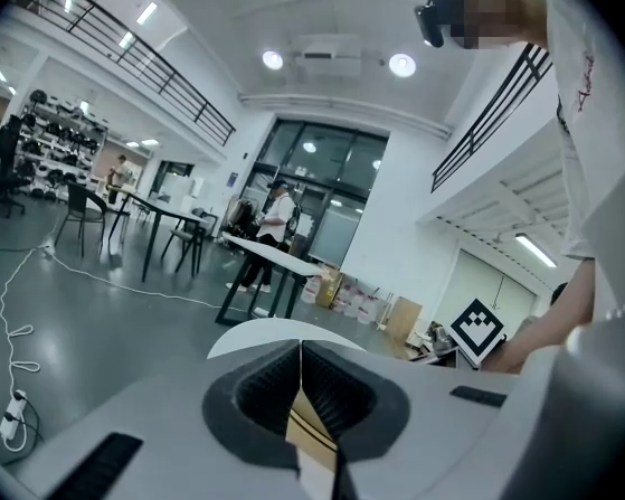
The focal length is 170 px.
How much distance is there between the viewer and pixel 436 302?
3.287 m

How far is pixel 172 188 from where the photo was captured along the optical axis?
4.246m

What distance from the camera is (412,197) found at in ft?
11.600

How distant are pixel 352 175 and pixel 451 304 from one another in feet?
13.012

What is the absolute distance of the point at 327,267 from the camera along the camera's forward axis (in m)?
3.424

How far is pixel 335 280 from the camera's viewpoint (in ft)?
10.736

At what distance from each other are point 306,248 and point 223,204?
8.964 feet

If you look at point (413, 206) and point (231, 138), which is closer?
point (413, 206)

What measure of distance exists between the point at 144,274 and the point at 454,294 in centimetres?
538.4

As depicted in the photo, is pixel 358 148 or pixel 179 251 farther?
pixel 358 148

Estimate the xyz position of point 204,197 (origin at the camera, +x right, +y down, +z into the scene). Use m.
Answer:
(-3.222, -1.615, 4.394)

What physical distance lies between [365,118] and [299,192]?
2.732 metres

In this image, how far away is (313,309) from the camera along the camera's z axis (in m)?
2.702

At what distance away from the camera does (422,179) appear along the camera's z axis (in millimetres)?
3495

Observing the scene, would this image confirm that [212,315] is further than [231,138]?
No

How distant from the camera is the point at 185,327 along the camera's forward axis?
975mm

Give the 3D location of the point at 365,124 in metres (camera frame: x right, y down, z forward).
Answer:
(1.424, -3.299, 3.845)

